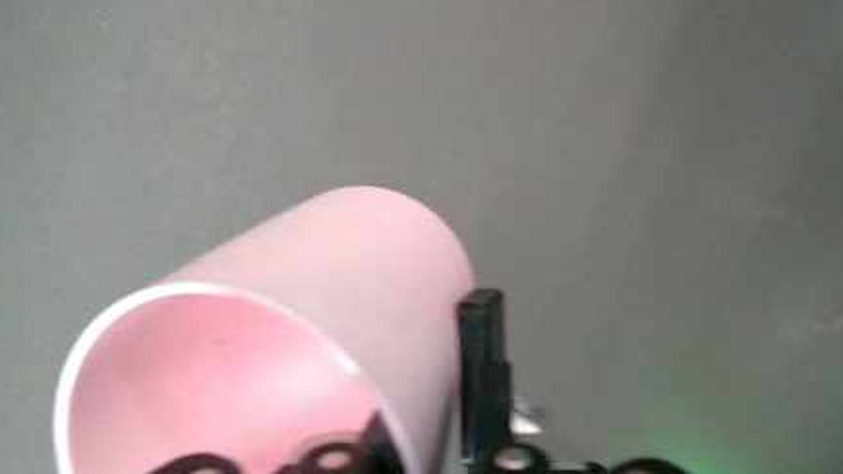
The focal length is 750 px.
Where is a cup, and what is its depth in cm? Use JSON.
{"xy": [281, 343], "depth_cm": 18.7}
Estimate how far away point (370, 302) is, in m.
0.134
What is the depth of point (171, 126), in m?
0.565
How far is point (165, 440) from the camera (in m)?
0.159
